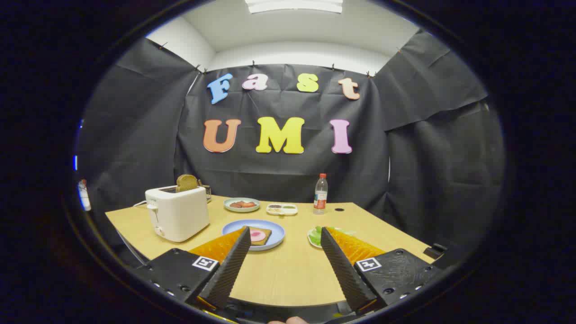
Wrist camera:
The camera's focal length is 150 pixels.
**Question:** Tell me how far into the scene the spot at pixel (378,175) sits, measured from the camera. A rough figure will do.
**Answer:** Roughly 1010mm from the viewpoint.

**Question:** Tell me how far into the scene the spot at pixel (312,232) sits, measured from the camera. A rough figure will do.
**Answer:** Roughly 453mm from the viewpoint.

**Question:** Tell me how far into the scene the spot at pixel (377,241) sits, measured from the camera. A rough figure will do.
**Answer:** Roughly 342mm from the viewpoint.

